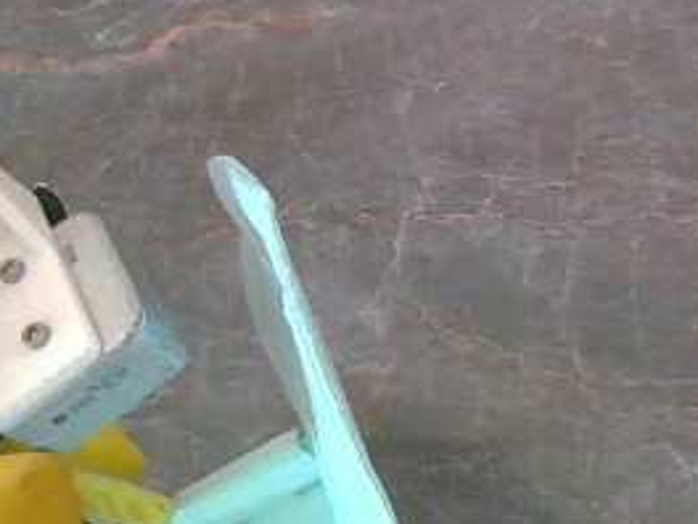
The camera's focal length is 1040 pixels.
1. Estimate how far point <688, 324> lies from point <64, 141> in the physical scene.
0.285 m
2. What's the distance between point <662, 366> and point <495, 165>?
0.105 m
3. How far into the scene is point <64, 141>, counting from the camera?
0.485 m
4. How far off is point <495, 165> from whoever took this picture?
0.412 m
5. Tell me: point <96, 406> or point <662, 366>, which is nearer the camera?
Point <96, 406>
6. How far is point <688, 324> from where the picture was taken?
0.364 m
